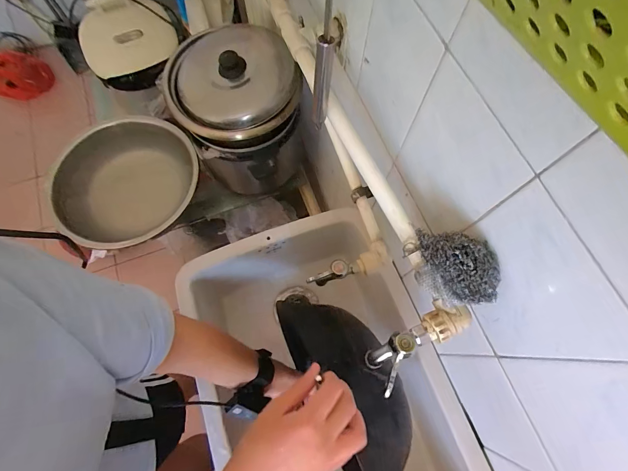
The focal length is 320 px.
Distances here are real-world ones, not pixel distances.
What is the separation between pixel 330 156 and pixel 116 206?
2.754ft

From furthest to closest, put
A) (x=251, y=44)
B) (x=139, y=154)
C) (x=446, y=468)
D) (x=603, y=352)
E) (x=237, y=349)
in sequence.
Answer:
(x=139, y=154)
(x=251, y=44)
(x=446, y=468)
(x=237, y=349)
(x=603, y=352)

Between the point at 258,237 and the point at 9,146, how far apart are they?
1843 millimetres

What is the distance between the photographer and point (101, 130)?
95.0cm

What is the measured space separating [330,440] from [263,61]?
2.576 ft

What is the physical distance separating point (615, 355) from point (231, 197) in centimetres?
89.8

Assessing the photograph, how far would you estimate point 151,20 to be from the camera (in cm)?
109.2

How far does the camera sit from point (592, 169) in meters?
0.215

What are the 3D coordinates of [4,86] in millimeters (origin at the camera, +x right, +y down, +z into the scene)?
(-1574, -758, 1601)

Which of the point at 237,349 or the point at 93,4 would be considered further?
the point at 93,4

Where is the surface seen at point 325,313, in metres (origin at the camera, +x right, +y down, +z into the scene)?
(0.017, 0.124, 0.500)

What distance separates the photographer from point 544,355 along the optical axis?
0.315 m

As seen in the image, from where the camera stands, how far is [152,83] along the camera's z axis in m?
0.991

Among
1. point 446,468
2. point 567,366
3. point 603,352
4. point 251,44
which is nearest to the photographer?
point 603,352

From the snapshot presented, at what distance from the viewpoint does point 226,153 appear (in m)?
0.734

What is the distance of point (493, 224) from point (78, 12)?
144.6 centimetres

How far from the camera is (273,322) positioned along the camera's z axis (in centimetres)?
80.3

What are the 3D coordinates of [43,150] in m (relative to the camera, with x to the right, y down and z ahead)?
(-1.414, -0.442, 1.644)

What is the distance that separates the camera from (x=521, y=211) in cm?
28.8

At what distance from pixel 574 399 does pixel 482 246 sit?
165mm

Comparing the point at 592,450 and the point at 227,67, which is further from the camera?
the point at 227,67

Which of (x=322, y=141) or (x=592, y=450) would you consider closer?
(x=592, y=450)

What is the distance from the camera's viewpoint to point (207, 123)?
664mm
